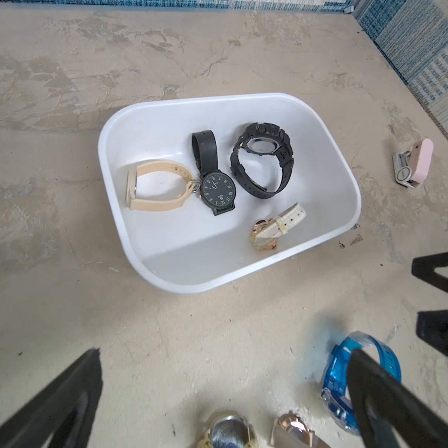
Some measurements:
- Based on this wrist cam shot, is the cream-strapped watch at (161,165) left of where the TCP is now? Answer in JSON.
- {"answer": true}
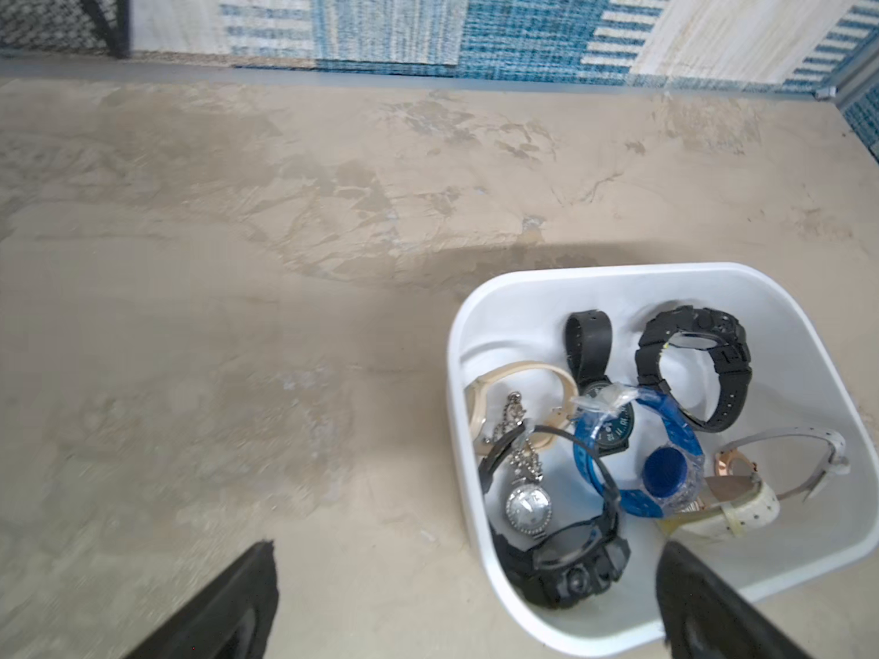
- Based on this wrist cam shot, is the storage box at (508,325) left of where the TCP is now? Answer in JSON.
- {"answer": false}
